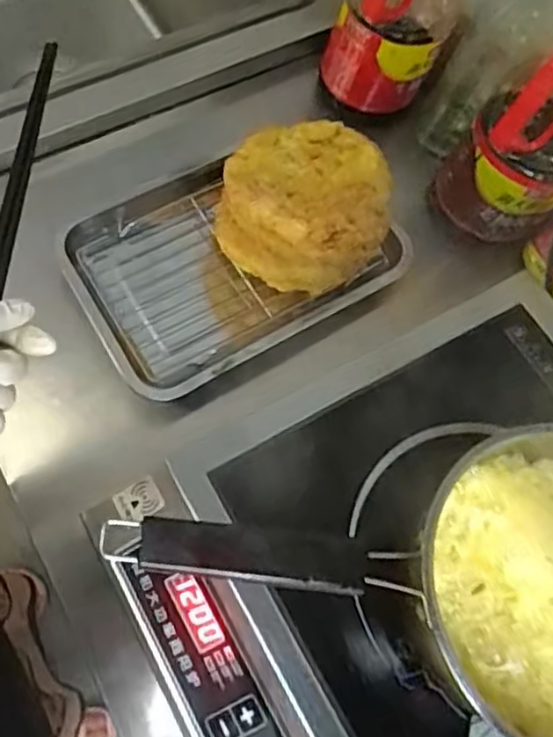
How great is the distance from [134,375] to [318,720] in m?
0.296

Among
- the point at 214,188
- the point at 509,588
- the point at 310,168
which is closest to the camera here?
the point at 509,588

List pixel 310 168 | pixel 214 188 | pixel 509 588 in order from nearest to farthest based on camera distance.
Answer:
pixel 509 588, pixel 310 168, pixel 214 188

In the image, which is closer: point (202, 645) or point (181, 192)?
point (202, 645)

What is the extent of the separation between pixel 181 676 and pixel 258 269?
340 mm

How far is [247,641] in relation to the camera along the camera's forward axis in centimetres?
46.8

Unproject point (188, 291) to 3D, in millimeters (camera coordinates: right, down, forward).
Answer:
(-93, -80, 669)

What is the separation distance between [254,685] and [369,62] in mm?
585

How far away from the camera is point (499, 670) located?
1.381 feet

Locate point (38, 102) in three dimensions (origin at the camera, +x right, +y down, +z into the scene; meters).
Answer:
(-0.161, -0.179, 0.422)

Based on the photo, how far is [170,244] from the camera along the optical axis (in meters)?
0.673

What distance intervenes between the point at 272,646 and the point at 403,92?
561 millimetres

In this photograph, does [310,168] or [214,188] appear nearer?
[310,168]

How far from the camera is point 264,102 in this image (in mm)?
825

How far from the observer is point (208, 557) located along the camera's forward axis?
38.3 centimetres

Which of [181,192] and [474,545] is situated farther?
[181,192]

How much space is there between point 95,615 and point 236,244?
2.854 ft

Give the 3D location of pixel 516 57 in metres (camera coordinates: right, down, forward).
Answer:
(0.217, -0.294, 0.649)

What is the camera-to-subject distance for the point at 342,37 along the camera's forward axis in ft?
2.284

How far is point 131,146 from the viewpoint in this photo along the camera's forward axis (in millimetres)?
748

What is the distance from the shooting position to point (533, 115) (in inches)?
23.04

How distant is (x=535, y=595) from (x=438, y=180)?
17.30 inches

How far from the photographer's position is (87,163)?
0.728 meters
